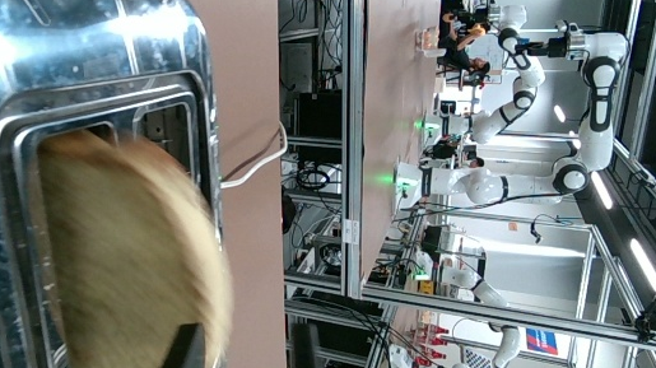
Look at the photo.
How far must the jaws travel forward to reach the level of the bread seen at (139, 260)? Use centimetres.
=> 0.8 centimeters
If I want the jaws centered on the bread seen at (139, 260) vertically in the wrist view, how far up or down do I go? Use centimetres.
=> up: 2.8 centimeters
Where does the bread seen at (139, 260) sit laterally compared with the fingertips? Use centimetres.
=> left: 3.7 centimeters
